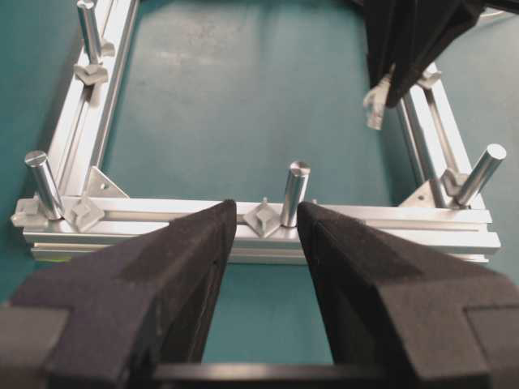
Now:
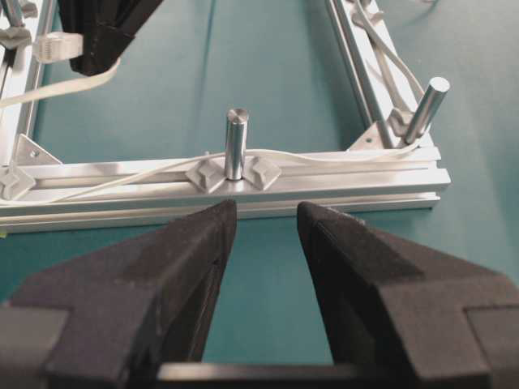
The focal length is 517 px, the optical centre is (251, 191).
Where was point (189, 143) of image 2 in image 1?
[246, 185]
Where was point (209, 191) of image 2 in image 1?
[264, 236]
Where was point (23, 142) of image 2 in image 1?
[94, 174]
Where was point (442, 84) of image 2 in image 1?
[499, 152]
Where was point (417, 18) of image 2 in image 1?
[473, 78]
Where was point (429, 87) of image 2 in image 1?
[485, 152]
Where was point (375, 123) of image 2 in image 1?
[427, 181]
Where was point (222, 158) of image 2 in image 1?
[280, 204]
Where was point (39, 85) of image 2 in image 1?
[110, 120]
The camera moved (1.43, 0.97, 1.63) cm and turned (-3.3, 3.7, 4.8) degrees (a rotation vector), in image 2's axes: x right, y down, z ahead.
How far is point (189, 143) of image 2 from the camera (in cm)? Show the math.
Match in image 1: (246, 185)
Lens distortion: small
With the camera's turn undone = (246, 185) rotated by (3.3, -3.7, -4.8) degrees = (211, 157)
Shift in x = 211 - 189 = 22 px
Pixels from centre = 211 - 251 = -40 px
Depth = (focal length × move right - pixels from centre × move ahead) / shift = (517 × 1.43 - (-40) × 1.63) / 22 = (739.31 - (-65.2)) / 22 = 804.51 / 22 = 36.6 cm
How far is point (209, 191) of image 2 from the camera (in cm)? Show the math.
Match in image 1: (264, 236)
Lens distortion: small
With the camera's turn undone = (264, 236) rotated by (3.3, -3.7, -4.8) degrees = (233, 206)
Shift in x = 233 - 209 = 24 px
Pixels from centre = 233 - 251 = -18 px
Depth = (focal length × move right - pixels from centre × move ahead) / shift = (517 × 1.43 - (-18) × 1.63) / 24 = (739.31 - (-29.34)) / 24 = 768.65 / 24 = 32.0 cm
